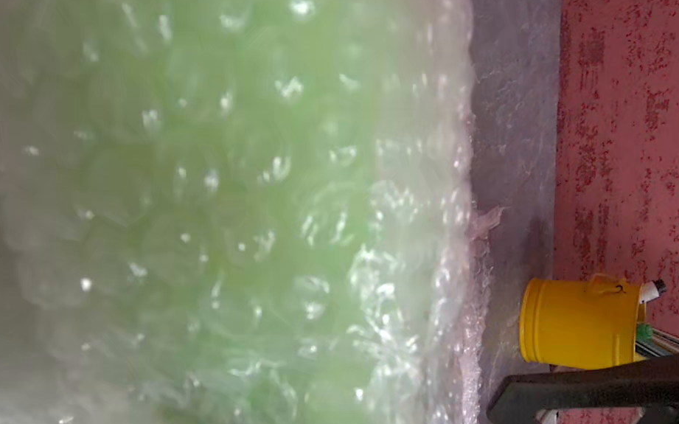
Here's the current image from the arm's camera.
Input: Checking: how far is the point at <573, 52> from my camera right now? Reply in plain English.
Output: The estimated depth of the point at <573, 52> from the camera is 65.8cm.
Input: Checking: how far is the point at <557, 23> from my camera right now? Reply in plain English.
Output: The estimated depth of the point at <557, 23> from the camera is 60.8cm.
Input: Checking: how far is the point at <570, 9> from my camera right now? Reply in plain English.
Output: The estimated depth of the point at <570, 9> from the camera is 66.1cm.
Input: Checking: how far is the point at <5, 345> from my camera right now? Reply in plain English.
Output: The estimated depth of the point at <5, 345> from the camera is 12.1cm.
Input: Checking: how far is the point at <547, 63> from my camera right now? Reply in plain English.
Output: The estimated depth of the point at <547, 63> from the camera is 58.0cm.
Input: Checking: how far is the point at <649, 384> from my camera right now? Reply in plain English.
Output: The estimated depth of the point at <649, 384> from the camera is 13.8cm.
